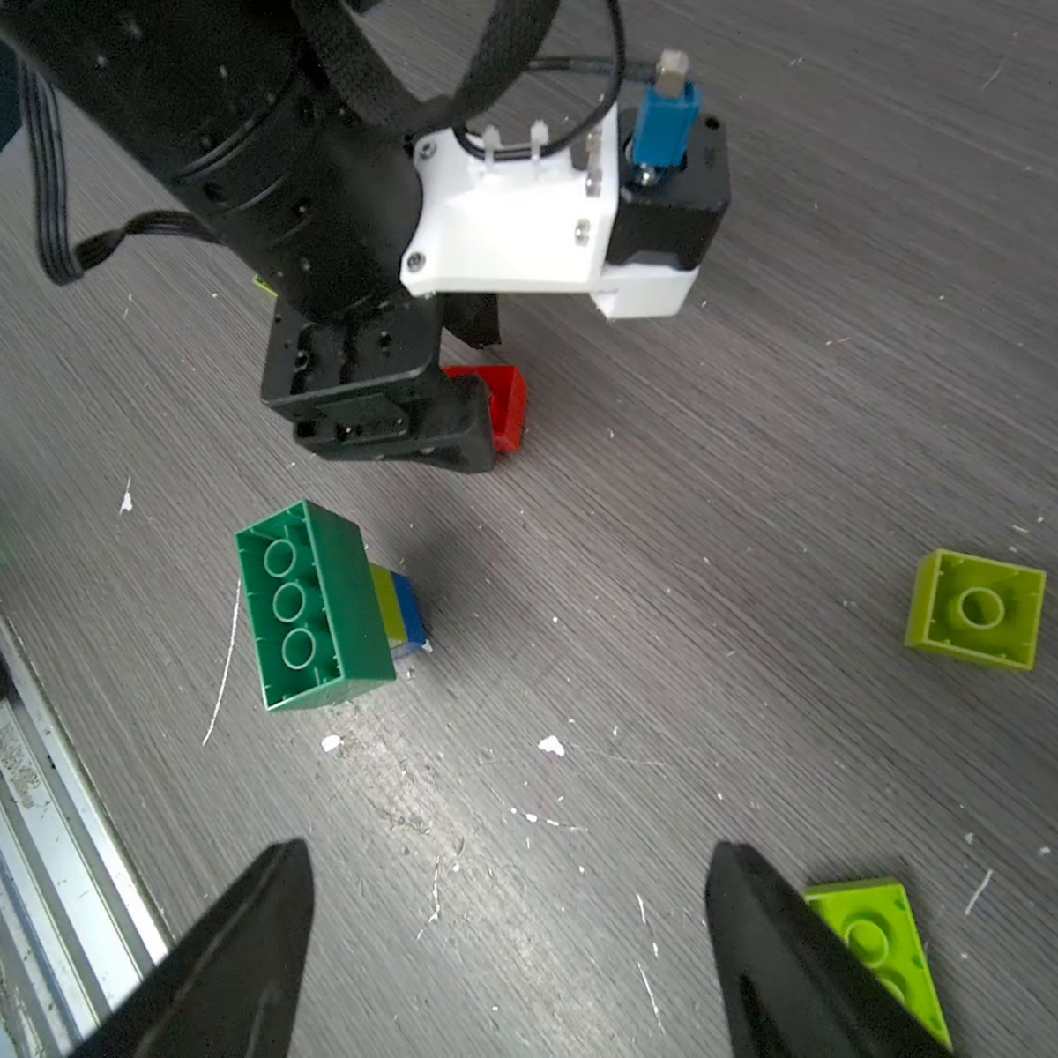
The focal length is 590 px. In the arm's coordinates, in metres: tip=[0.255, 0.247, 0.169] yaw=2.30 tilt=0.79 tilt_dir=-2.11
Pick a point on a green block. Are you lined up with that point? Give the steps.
Green block: pixel (324, 659)
Going straight down, the gripper lands at: (639, 779)
Gap right in the picture ≈ -0.097 m
Gap up in the picture ≈ 0.040 m
Picture right, in the arm's axes = (cos(yaw), sin(yaw)) = (cos(2.30), sin(2.30)) = (-0.666, 0.746)
Picture up, in the arm's axes = (-sin(yaw), cos(yaw)) = (-0.746, -0.666)
Move = gap right * picture right + gap up * picture up = -0.097 * (-0.666, 0.746) + 0.040 * (-0.746, -0.666) = (0.035, -0.099) m
New position = tip + move = (0.255, 0.247) + (0.035, -0.099) = (0.290, 0.148) m
Distance to move = sqrt(0.035^2 + (-0.099)^2) = 0.105 m
Lined up (within 0.02 m)? 0.105 >= 0.02, so no
